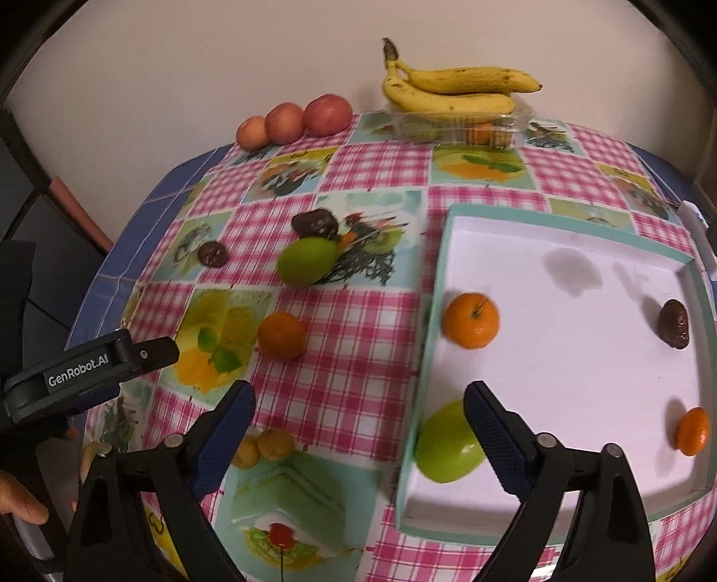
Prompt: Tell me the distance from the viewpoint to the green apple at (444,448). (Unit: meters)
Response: 0.12 meters

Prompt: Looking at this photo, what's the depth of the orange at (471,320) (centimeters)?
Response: 15 centimeters

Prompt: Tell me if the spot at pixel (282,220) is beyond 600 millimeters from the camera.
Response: no

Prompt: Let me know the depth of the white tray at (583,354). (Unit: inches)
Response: 6 inches

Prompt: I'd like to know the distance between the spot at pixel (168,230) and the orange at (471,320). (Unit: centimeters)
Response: 47 centimeters

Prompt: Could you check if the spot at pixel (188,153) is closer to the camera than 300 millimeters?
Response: no

